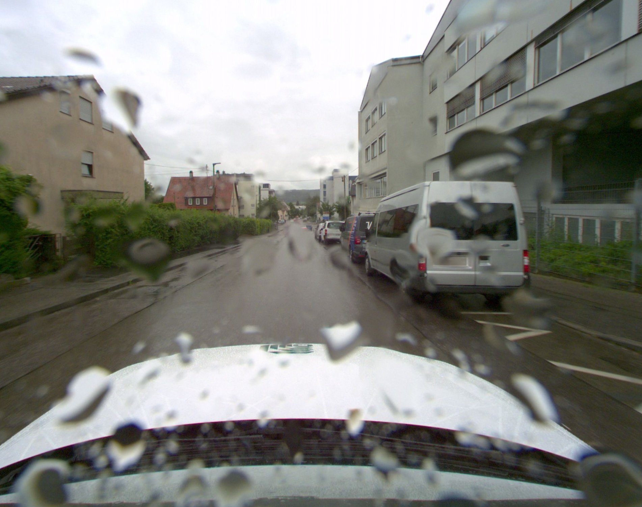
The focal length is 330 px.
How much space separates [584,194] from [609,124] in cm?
371

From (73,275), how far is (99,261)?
1683 millimetres

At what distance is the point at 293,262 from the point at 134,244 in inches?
240

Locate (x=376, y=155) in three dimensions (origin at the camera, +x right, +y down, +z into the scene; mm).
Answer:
(5545, -10136, 34198)

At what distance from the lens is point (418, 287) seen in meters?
6.13

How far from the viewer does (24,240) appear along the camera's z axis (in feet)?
22.7

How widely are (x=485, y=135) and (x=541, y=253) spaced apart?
10.3 metres

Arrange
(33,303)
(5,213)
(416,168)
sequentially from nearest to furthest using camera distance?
(33,303), (5,213), (416,168)

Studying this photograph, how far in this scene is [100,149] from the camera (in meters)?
15.7

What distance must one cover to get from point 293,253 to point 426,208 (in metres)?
12.2

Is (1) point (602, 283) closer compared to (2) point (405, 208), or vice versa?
(2) point (405, 208)

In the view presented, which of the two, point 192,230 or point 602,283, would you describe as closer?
point 602,283

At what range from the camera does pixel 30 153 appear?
1114 cm

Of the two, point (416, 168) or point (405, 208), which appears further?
point (416, 168)

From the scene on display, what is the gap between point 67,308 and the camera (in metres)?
5.86

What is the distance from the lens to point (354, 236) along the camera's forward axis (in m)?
12.9

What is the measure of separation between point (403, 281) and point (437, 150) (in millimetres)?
20433

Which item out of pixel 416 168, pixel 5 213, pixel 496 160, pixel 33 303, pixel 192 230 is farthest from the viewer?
pixel 416 168

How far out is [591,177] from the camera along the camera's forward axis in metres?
18.3

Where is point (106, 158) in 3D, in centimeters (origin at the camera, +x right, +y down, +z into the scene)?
(-1186, -514, 1630)

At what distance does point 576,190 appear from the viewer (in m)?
16.4

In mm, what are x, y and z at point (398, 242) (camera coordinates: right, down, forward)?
(1433, -232, 6514)

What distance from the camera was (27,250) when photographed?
6.91 metres
